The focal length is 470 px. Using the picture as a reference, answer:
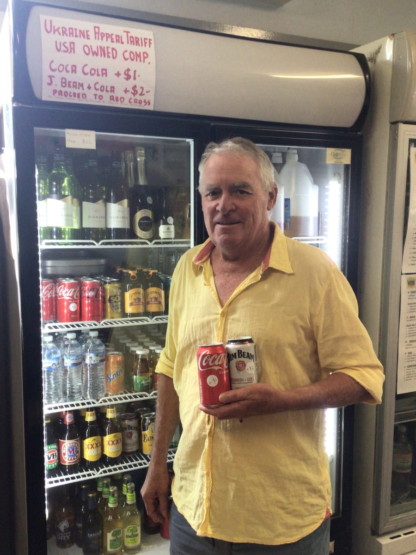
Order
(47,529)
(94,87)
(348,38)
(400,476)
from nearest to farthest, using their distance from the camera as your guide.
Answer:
1. (94,87)
2. (47,529)
3. (400,476)
4. (348,38)

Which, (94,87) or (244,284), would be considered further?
(94,87)

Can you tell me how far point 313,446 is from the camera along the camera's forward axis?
1340 mm

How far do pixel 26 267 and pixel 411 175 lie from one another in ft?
5.39

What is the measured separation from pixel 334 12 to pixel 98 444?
2.68 meters

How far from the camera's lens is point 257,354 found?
1.29m

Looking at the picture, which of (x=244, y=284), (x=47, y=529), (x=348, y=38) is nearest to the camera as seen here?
(x=244, y=284)

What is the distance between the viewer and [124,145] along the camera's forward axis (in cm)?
207

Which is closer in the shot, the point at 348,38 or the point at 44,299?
the point at 44,299

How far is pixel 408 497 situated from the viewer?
2.33m

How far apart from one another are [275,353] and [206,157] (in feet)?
2.06

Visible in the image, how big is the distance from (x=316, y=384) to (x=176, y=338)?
0.48 meters

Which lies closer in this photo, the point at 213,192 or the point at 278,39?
the point at 213,192

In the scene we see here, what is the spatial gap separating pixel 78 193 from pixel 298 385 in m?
1.25

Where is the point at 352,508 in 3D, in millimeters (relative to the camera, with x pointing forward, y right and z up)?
(2271, 706, -1127)

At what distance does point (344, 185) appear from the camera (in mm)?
2154

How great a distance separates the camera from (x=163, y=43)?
1701mm

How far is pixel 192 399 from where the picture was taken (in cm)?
137

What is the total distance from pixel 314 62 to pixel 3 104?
4.17ft

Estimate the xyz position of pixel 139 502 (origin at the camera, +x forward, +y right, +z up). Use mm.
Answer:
(2182, -321, -1054)

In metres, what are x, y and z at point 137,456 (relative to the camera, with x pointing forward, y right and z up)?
(2.10, -0.32, -0.80)

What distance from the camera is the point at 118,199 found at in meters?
2.05

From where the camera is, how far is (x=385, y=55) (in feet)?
6.64
